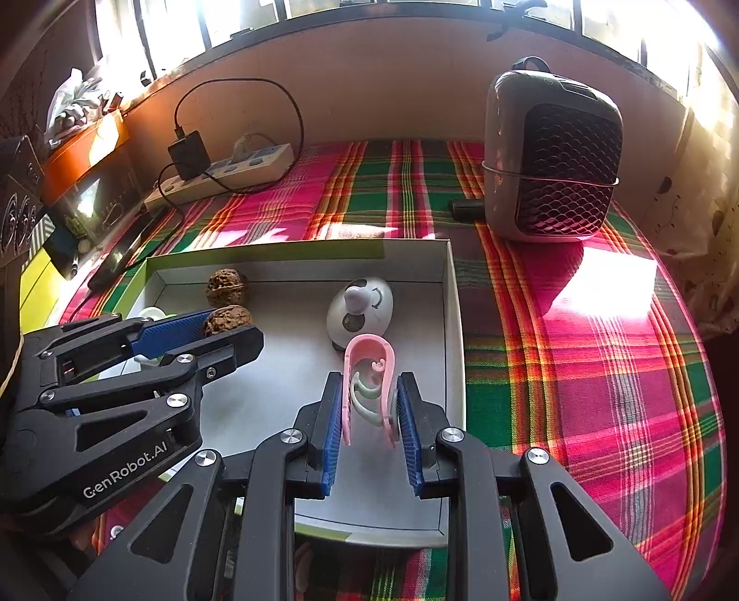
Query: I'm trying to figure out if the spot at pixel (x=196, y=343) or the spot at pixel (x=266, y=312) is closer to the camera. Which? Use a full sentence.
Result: The nearer to the camera, of the spot at pixel (x=196, y=343) and the spot at pixel (x=266, y=312), is the spot at pixel (x=196, y=343).
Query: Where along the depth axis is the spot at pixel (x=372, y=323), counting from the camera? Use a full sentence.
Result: From where the picture was taken, the spot at pixel (x=372, y=323) is about 14.2 cm away.
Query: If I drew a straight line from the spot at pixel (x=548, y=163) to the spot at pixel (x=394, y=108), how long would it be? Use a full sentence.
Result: distance from the spot at pixel (x=548, y=163) to the spot at pixel (x=394, y=108) is roughly 28.1 cm
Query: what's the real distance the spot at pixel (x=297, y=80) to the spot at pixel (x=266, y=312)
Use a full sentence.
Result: Measured in 3D, the distance from the spot at pixel (x=297, y=80) to the spot at pixel (x=266, y=312) is 35.5 cm.
